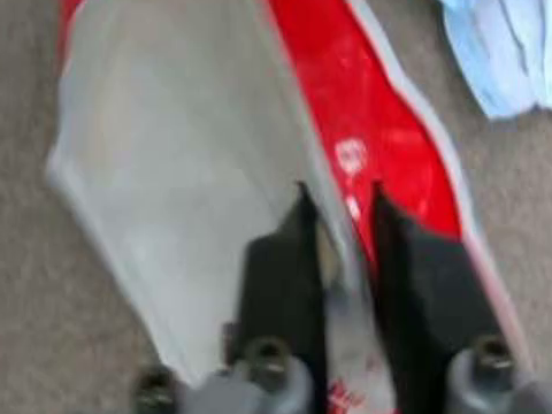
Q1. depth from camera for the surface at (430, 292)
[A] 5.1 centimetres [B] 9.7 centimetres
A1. [B] 9.7 centimetres

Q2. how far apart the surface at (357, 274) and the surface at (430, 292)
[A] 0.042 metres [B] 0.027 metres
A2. [B] 0.027 metres

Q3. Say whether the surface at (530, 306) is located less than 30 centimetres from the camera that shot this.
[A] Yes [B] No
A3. [A] Yes

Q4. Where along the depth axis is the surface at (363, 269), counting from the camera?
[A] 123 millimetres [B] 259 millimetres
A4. [A] 123 millimetres

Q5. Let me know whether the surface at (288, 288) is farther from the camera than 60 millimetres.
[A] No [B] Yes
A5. [B] Yes

